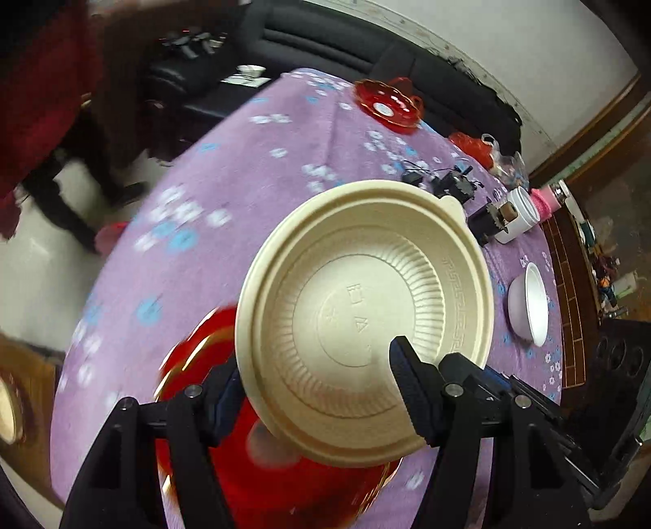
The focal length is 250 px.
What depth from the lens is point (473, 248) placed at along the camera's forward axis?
0.14 meters

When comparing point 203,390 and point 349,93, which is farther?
point 349,93

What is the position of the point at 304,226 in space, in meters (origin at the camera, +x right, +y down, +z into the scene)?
(-0.009, -0.021, 0.108)

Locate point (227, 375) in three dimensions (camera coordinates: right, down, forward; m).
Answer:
(-0.037, 0.039, 0.085)

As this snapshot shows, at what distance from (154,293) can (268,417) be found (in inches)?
6.44

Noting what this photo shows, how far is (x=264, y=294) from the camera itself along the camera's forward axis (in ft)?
0.33

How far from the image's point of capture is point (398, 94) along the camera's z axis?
0.47 metres

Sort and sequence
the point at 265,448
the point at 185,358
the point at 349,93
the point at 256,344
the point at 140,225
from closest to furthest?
the point at 256,344 → the point at 185,358 → the point at 265,448 → the point at 140,225 → the point at 349,93

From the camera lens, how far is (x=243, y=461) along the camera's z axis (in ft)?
0.53

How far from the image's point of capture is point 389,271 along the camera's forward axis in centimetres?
15.1

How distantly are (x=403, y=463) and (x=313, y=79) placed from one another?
2.235 feet

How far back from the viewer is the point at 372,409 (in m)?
0.13

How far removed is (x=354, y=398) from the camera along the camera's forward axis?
13.3 cm

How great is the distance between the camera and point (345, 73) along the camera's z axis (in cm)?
98.4

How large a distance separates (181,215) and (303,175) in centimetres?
16.2

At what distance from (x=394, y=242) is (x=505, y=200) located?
42.2 centimetres

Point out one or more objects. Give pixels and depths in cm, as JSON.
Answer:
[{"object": "red gold-rimmed plate", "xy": [284, 479], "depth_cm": 16.4}, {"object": "cream bowl", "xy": [366, 313], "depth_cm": 14.6}]

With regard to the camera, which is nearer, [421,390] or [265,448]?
[421,390]
